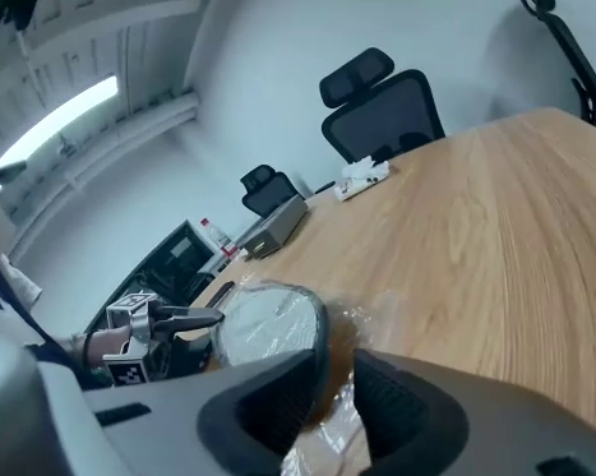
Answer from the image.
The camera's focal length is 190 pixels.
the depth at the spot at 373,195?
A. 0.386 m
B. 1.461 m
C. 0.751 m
A.
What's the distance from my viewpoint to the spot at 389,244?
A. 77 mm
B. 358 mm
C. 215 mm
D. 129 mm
C.
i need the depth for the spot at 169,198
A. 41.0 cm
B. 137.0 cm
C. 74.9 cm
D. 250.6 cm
D.
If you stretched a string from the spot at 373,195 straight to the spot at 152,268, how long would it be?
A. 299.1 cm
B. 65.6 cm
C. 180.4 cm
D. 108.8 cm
A.
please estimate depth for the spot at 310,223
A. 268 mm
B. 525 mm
B.
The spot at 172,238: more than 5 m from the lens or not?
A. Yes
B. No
B.
